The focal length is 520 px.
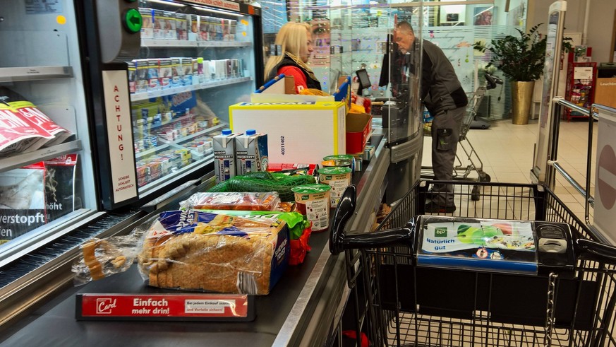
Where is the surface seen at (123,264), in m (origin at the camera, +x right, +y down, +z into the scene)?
(-0.48, 0.24, 1.35)

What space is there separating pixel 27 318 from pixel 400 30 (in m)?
3.24

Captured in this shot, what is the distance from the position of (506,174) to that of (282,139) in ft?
16.3

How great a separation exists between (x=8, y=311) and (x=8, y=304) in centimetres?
2

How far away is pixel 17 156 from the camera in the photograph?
1481mm

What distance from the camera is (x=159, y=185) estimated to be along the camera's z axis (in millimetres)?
2199

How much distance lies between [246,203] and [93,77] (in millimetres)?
650

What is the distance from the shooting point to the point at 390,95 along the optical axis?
3.62 metres

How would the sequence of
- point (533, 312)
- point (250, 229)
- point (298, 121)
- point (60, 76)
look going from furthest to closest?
point (298, 121) > point (60, 76) > point (250, 229) > point (533, 312)

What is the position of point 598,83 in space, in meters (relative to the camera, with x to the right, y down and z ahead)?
(6.03, -1.87, 10.71)

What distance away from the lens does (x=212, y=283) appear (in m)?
1.25

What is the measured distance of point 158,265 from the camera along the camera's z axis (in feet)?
4.17

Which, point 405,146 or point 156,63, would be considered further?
point 405,146

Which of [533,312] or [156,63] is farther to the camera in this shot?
[156,63]

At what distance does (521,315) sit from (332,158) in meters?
1.14

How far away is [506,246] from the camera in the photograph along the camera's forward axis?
40.1 inches

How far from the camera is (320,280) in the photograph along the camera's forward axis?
1.38 metres

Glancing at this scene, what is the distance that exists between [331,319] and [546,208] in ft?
2.99

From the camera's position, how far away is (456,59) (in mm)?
9969

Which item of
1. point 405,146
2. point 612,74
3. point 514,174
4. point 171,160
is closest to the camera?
point 171,160

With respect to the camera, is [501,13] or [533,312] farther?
[501,13]

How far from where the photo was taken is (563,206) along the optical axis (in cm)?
159

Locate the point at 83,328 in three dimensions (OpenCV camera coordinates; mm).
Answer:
(-500, 345, 1152)
